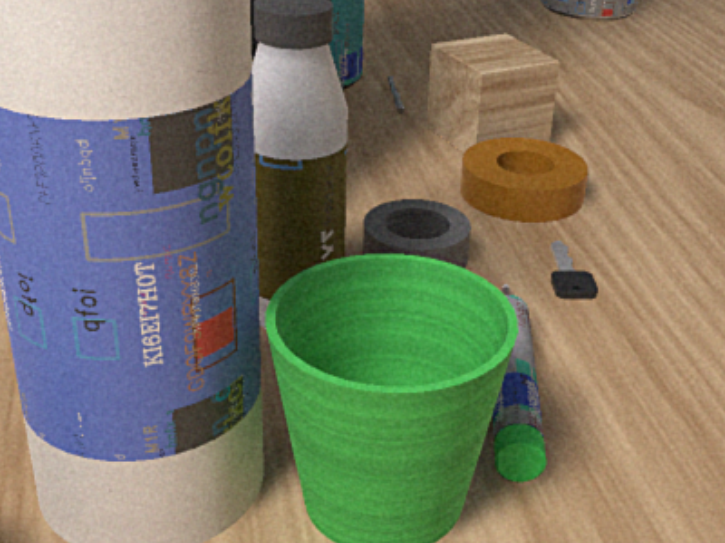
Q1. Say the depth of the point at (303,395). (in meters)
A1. 0.308

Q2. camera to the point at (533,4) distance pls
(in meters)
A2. 0.897

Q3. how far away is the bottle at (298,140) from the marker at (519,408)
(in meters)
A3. 0.133

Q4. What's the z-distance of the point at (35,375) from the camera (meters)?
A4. 0.313

